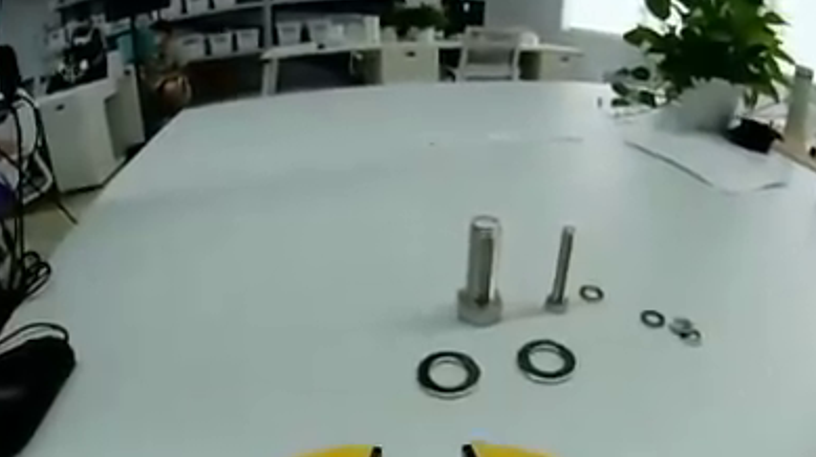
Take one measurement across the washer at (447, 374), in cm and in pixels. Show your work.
Actual size ≈ 3.5 cm
Opposite edges: (418, 374), (479, 374)
Size in the image = 479 − 418 = 61 px
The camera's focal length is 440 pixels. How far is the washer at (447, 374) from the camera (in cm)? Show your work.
Distance = focal length × actual size / size in the image = 440 × 3.5 / 61 = 25.2 cm
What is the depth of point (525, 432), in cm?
21.1
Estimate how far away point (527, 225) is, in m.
0.409
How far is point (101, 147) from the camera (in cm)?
279.2
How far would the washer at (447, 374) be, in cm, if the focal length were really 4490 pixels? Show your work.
Distance = focal length × actual size / size in the image = 4490 × 3.5 / 61 = 257.6 cm
